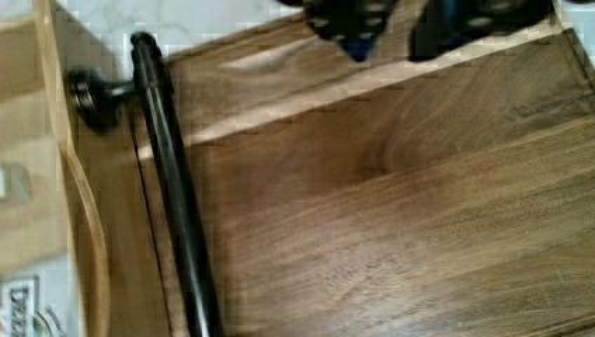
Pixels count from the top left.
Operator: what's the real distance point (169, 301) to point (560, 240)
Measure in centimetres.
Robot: They're about 29.6 centimetres apart.
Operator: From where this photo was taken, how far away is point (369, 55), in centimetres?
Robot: About 36.8 centimetres from the camera.
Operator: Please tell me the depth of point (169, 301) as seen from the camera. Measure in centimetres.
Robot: Roughly 33.6 centimetres.
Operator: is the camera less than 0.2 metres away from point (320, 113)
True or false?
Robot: false
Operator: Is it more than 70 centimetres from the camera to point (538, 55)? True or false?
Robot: false
